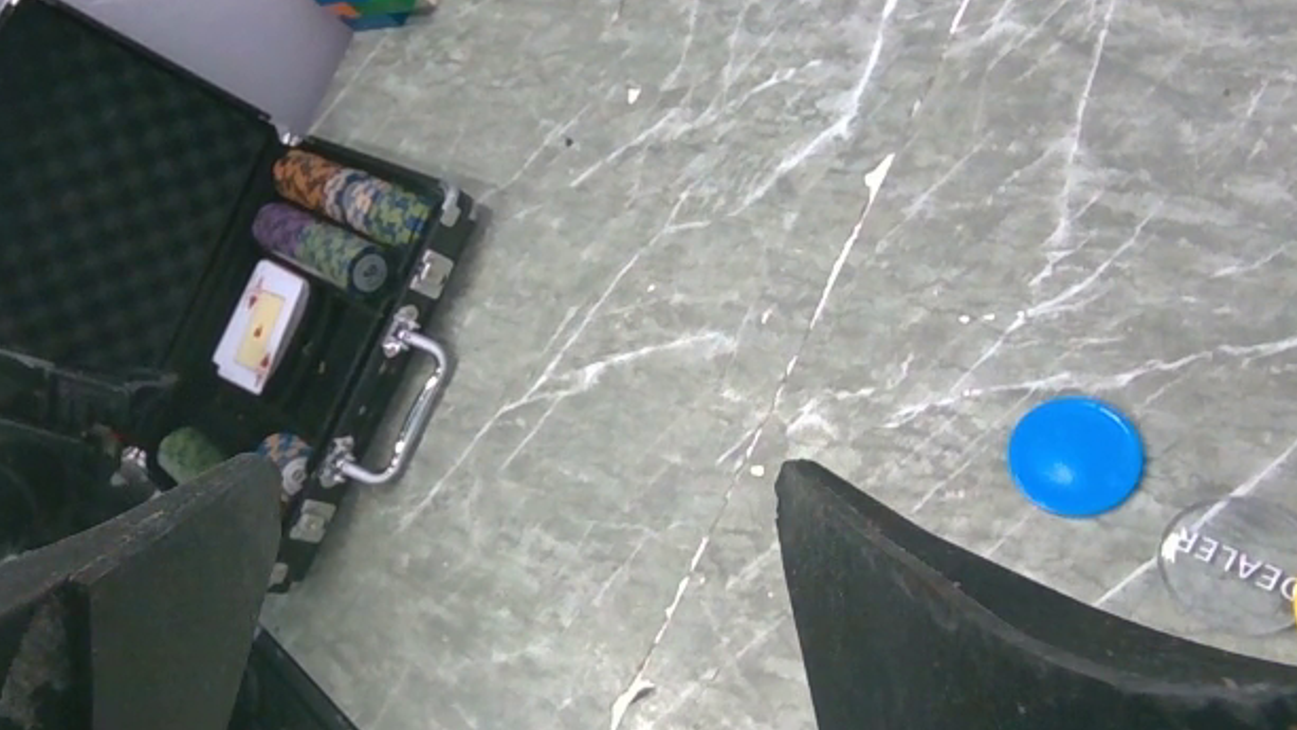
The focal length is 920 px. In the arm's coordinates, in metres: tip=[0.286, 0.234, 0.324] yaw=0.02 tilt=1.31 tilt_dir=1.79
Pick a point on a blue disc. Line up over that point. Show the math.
Blue disc: at (1073, 441)
Going straight down, the gripper lands at: (982, 626)
Gap right in the image ≈ 0.048 m
Gap up in the image ≈ 0.071 m
Image right, in the arm's axes = (cos(yaw), sin(yaw)) = (cos(0.02), sin(0.02)) = (1.000, 0.020)
Image up, in the arm's axes = (-sin(yaw), cos(yaw)) = (-0.020, 1.000)
Move = gap right · image right + gap up · image up = 0.048 · (1.000, 0.020) + 0.071 · (-0.020, 1.000) = (0.047, 0.072) m
Goal = tip + move = (0.286, 0.234) + (0.047, 0.072) = (0.333, 0.306) m
Length of the move = √(0.047² + 0.072²) = 0.086 m
Lined up before moving (within 0.02 m)? 0.086 ≥ 0.02, so no
